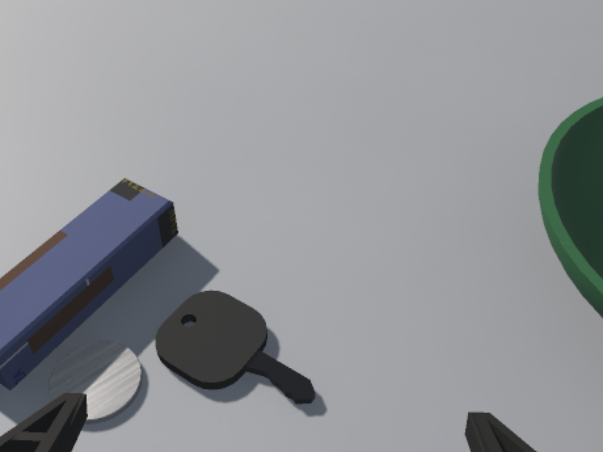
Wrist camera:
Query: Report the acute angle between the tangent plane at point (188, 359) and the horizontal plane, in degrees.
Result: around 0 degrees
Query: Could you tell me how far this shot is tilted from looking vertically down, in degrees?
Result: around 44 degrees
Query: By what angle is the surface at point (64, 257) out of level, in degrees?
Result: around 0 degrees
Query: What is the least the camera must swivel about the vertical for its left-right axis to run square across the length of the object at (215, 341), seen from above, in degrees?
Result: around 57 degrees
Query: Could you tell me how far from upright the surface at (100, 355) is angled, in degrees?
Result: around 90 degrees
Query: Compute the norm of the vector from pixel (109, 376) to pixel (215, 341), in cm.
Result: around 3 cm
